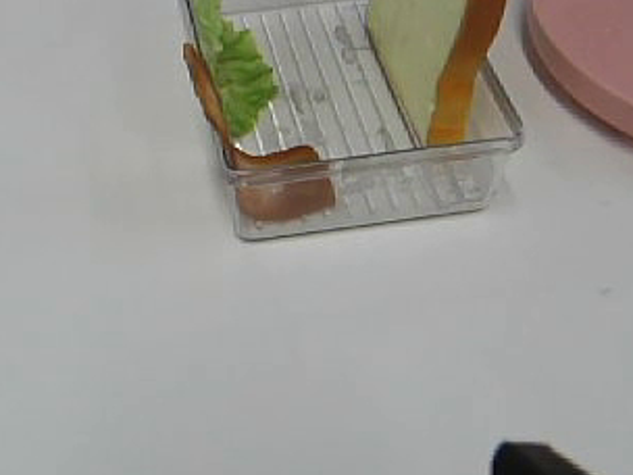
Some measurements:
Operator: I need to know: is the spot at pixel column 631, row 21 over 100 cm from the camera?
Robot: nope
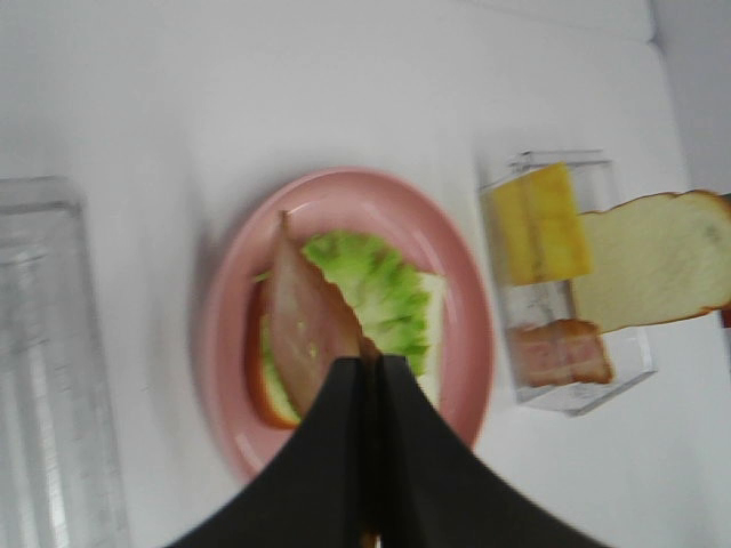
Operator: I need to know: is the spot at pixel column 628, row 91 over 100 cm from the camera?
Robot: nope
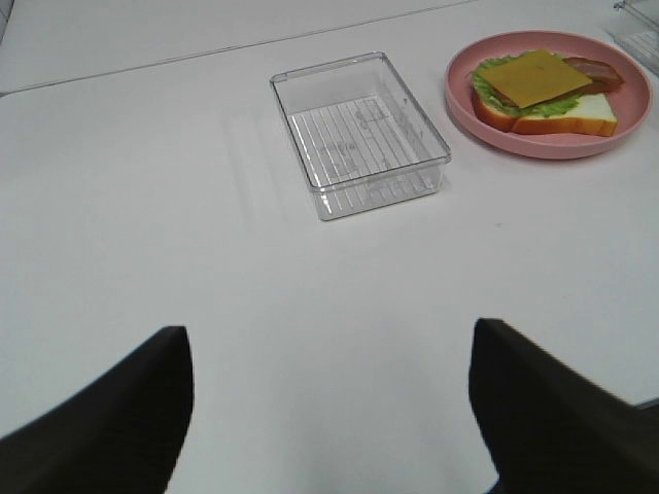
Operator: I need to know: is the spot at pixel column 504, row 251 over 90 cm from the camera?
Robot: nope
